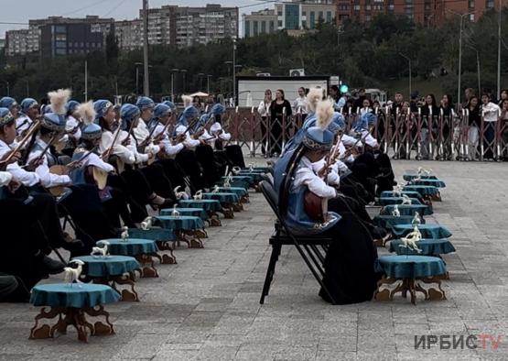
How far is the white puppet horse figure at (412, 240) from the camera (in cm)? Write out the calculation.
Opposite edges: (417, 225), (417, 253)
Physical size ≈ 25.4 cm
Size in the image = 253 - 225 = 28 px
Focal length ≈ 1180 px
Distance = focal length · physical size / size in the image = 1180 · 25.4 / 28 = 1070.4 cm
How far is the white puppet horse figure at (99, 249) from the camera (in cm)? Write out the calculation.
Opposite edges: (90, 254), (109, 254)
Physical size ≈ 16.4 cm
Size in the image = 109 - 90 = 19 px
Distance = focal length · physical size / size in the image = 1180 · 16.4 / 19 = 1018.5 cm
